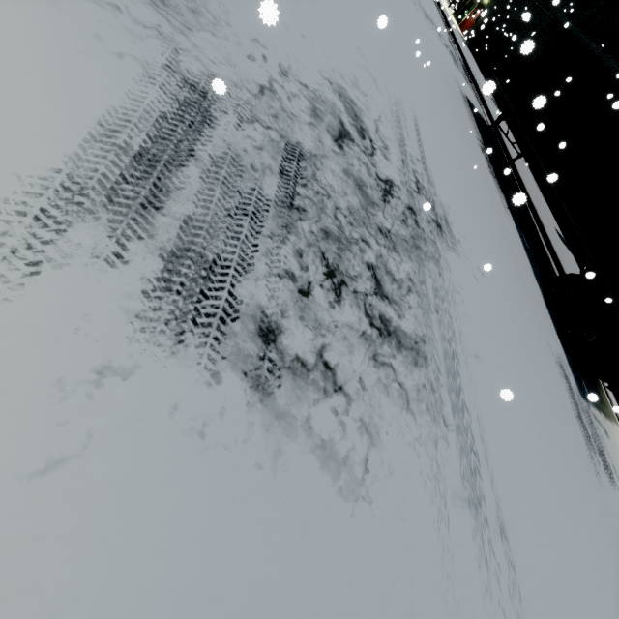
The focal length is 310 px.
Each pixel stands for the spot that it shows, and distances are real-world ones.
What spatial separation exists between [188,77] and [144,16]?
24.8 inches

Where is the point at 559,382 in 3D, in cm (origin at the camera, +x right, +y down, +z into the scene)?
(516, 151, 639)

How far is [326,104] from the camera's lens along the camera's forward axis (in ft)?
14.4

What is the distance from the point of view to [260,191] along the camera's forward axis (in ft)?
9.16

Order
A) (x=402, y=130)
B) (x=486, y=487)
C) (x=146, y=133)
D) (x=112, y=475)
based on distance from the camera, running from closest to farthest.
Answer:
(x=112, y=475) < (x=146, y=133) < (x=486, y=487) < (x=402, y=130)

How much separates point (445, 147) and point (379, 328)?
7.31 m

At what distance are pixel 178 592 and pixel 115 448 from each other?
70 centimetres

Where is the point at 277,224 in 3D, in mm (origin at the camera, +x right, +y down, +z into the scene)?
(-287, -751, 2746)

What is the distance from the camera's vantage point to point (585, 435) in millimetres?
6082

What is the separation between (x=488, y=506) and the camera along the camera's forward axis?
3.12 meters

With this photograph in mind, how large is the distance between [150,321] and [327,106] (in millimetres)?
4110

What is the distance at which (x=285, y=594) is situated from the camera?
1647mm

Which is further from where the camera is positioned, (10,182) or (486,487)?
(486,487)

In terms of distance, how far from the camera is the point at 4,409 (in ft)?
4.13

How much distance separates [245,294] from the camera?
7.32 feet

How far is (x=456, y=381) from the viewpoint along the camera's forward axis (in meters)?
3.69

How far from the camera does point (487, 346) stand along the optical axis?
15.4ft

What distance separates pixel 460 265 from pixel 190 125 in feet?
15.1

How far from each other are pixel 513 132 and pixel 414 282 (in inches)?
965

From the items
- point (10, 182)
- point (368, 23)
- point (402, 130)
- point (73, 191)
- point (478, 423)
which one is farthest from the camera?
point (368, 23)

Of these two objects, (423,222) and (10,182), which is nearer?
(10,182)

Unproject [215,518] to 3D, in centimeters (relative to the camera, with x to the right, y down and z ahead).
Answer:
(-48, 107, 158)

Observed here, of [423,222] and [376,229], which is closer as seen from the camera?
[376,229]
